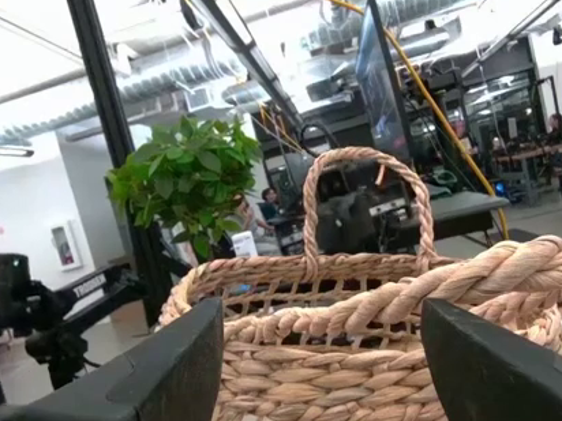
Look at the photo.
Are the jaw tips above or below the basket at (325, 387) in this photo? The jaw tips appear above the basket at (325, 387) in the photo.
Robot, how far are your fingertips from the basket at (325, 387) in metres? Close to 0.101 m.
